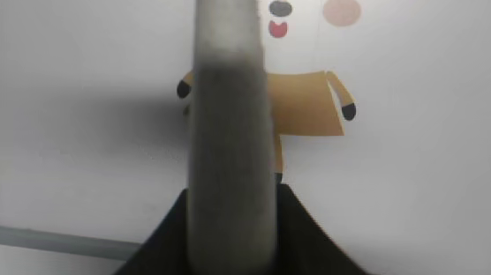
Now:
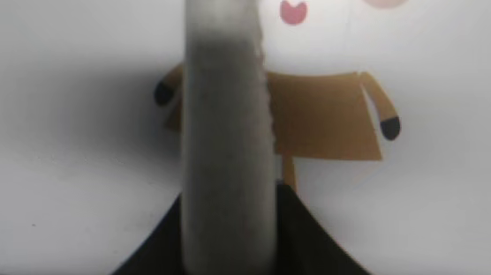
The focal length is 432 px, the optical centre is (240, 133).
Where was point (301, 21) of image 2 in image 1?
[283, 35]
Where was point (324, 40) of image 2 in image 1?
[300, 49]
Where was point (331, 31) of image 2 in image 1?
[305, 42]
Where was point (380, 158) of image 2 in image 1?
[342, 133]
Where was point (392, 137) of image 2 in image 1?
[350, 118]
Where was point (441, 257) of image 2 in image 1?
[387, 208]
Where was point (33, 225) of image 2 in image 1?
[80, 191]
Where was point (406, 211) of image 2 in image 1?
[362, 173]
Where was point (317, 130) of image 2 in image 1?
[296, 114]
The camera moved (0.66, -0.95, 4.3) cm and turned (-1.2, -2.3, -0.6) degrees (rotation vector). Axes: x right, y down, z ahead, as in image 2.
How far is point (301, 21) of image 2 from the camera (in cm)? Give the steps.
In image 1: (283, 35)
Lens distortion: small
Corrected for the turn = (283, 35) rotated by (1.2, 2.3, 0.6) degrees = (302, 25)
Parallax in y = 25 - 21 = 4 px, too small to triangulate
Depth ≈ 11.3 cm
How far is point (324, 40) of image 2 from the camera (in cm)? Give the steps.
In image 1: (300, 49)
Lens distortion: small
Corrected for the turn = (300, 49) rotated by (1.2, 2.3, 0.6) degrees = (319, 40)
Parallax in x = 319 - 324 = -5 px, too small to triangulate
Depth ≈ 11.4 cm
